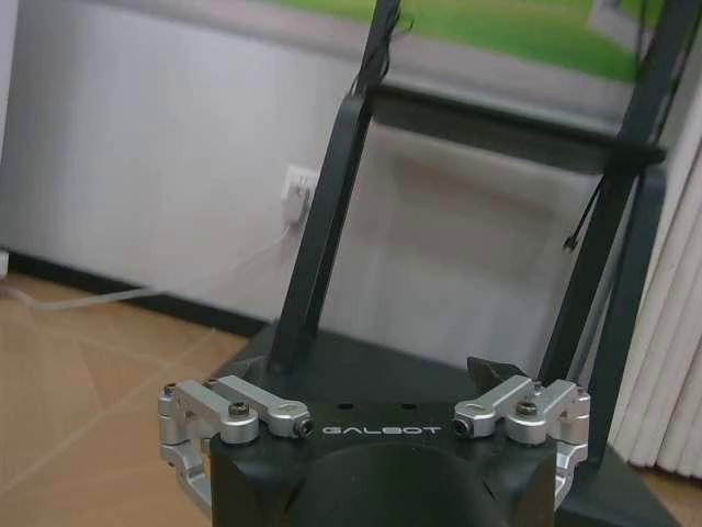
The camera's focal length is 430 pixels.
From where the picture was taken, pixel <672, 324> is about 83.1 cm away.
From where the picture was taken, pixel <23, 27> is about 101.9 cm away.
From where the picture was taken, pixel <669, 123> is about 86.3 cm away.
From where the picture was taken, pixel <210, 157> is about 102.6 cm away.
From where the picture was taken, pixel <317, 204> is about 74.2 cm away.
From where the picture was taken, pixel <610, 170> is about 78.9 cm away.
